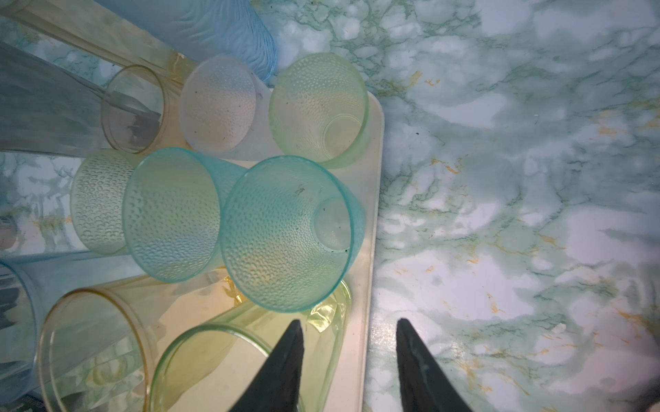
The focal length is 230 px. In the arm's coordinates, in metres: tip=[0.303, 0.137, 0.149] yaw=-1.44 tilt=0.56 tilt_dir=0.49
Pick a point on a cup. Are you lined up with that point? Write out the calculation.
Cup: pixel (319, 88)
Where the gripper would land: (375, 262)
Error right in the image ≈ -0.029 m
Error up in the image ≈ 0.126 m
Image right, in the arm's axes = (cos(yaw), sin(yaw)) = (cos(-1.44), sin(-1.44)) = (0.130, -0.991)
Image up, in the arm's axes = (-sin(yaw), cos(yaw)) = (0.991, 0.130)
Move = error right * image right + error up * image up = -0.029 * (0.130, -0.991) + 0.126 * (0.991, 0.130) = (0.121, 0.045) m
New position = tip + move = (0.303, 0.137) + (0.121, 0.045) = (0.424, 0.182) m
Distance to move = sqrt(0.121^2 + 0.045^2) = 0.129 m
Lined up (within 0.02 m)? 0.129 >= 0.02, so no
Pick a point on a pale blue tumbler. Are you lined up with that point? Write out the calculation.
Pale blue tumbler: pixel (207, 29)
Where the gripper would land: (375, 262)
Error right in the image ≈ -0.117 m
Error up in the image ≈ 0.176 m
Image right, in the arm's axes = (cos(yaw), sin(yaw)) = (cos(-1.44), sin(-1.44)) = (0.130, -0.991)
Image up, in the arm's axes = (-sin(yaw), cos(yaw)) = (0.991, 0.130)
Move = error right * image right + error up * image up = -0.117 * (0.130, -0.991) + 0.176 * (0.991, 0.130) = (0.159, 0.139) m
New position = tip + move = (0.303, 0.137) + (0.159, 0.139) = (0.462, 0.276) m
Distance to move = sqrt(0.159^2 + 0.139^2) = 0.211 m
Lined up (within 0.02 m)? 0.211 >= 0.02, so no
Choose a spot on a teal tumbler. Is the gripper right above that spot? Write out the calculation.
Teal tumbler: pixel (179, 185)
Where the gripper would land: (375, 262)
Error right in the image ≈ -0.111 m
Error up in the image ≈ 0.062 m
Image right, in the arm's axes = (cos(yaw), sin(yaw)) = (cos(-1.44), sin(-1.44)) = (0.130, -0.991)
Image up, in the arm's axes = (-sin(yaw), cos(yaw)) = (0.991, 0.130)
Move = error right * image right + error up * image up = -0.111 * (0.130, -0.991) + 0.062 * (0.991, 0.130) = (0.047, 0.118) m
New position = tip + move = (0.303, 0.137) + (0.047, 0.118) = (0.350, 0.255) m
Distance to move = sqrt(0.047^2 + 0.118^2) = 0.127 m
Lined up (within 0.02 m)? 0.127 >= 0.02, so no
